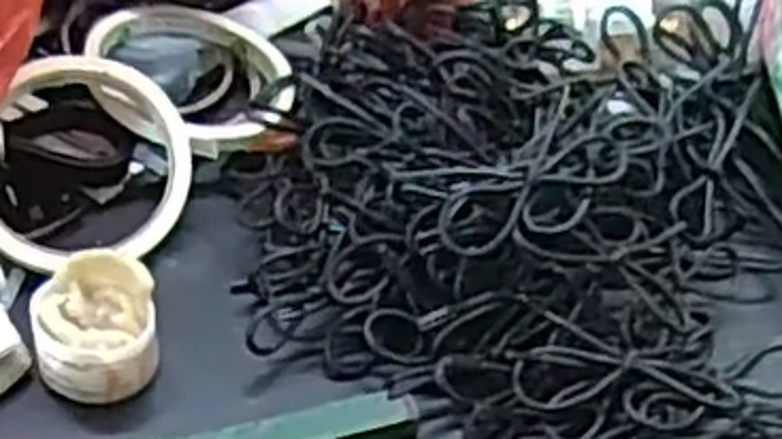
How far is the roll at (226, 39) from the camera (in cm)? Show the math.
Edge pixels: (82, 51), (293, 104)
Physical span ≈ 9.6 cm
Apparent span = sqrt((293 - 82)^2 + (104 - 51)^2) = 218 px
Focal length ≈ 1230 px
Distance from the camera = focal length * physical span / apparent span = 1230 * 9.6 / 218 = 54.2 cm
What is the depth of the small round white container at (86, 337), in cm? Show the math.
Edge pixels: (96, 249), (96, 405)
Physical span ≈ 5.6 cm
Apparent span = 405 - 249 = 156 px
Distance from the camera = focal length * physical span / apparent span = 1230 * 5.6 / 156 = 44.2 cm
